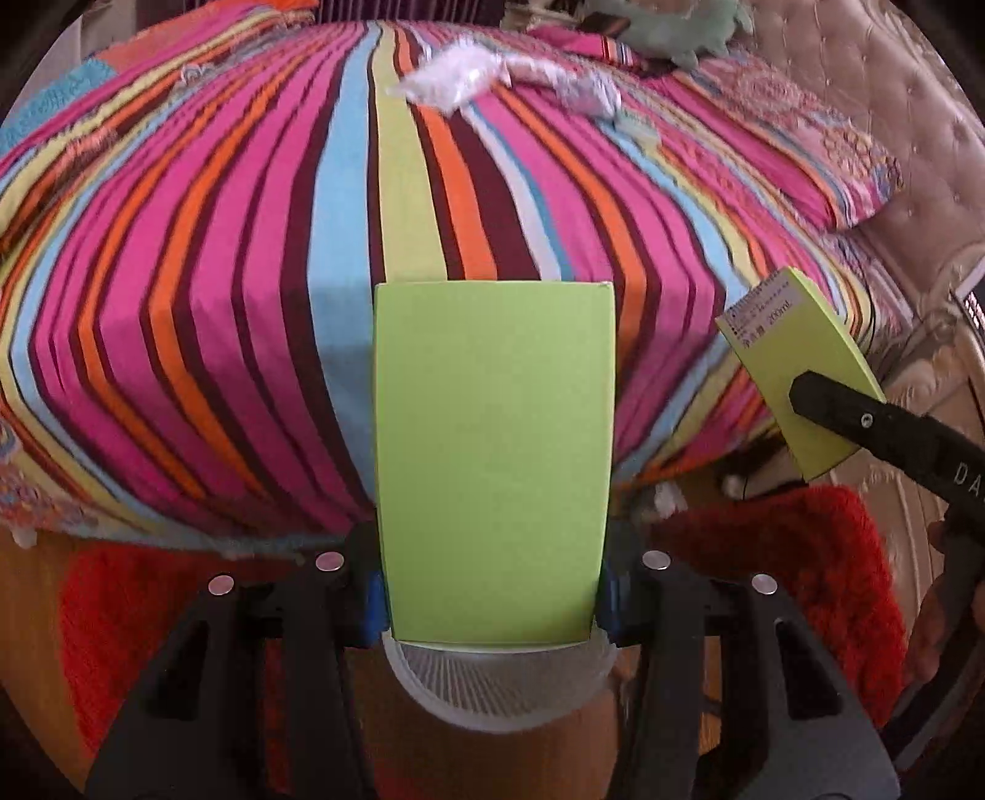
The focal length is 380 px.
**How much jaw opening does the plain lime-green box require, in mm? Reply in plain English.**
The plain lime-green box is roughly 45 millimetres across.

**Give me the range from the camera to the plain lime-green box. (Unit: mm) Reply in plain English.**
Measured from the camera, the plain lime-green box is 68 millimetres away.

